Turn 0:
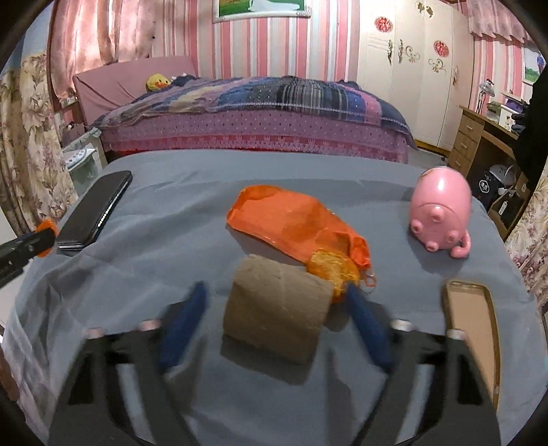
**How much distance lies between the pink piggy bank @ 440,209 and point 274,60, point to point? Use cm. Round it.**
roughly 300 centimeters

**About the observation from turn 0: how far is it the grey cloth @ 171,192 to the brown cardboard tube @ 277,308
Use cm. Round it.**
roughly 20 centimeters

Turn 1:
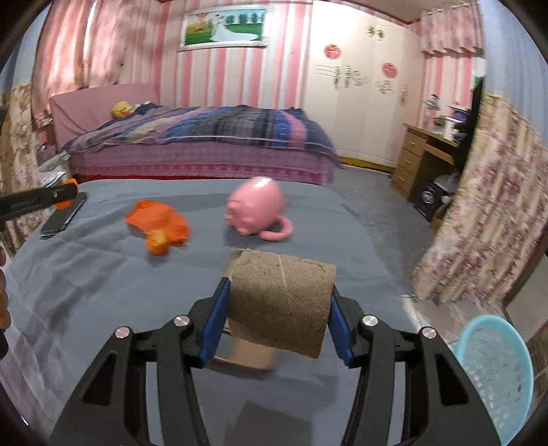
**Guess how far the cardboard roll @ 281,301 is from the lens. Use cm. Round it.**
roughly 10 centimeters

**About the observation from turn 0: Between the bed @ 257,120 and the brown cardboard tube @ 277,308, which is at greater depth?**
the bed

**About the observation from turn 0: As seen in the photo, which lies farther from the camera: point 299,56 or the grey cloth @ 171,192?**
point 299,56

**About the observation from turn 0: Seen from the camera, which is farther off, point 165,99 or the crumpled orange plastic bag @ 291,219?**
point 165,99

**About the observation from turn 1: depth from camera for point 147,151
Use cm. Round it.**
roughly 109 centimeters

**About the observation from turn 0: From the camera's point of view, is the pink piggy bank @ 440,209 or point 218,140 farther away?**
point 218,140

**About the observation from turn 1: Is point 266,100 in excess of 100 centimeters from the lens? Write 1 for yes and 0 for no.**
1

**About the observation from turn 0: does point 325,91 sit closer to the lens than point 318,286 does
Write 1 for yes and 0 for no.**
0

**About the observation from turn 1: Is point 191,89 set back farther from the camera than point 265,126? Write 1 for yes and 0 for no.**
1

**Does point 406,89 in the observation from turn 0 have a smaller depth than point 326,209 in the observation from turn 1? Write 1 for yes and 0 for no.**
0

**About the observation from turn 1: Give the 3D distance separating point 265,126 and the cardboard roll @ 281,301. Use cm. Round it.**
roughly 118 centimeters

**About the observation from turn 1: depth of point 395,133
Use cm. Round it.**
roughly 224 centimeters

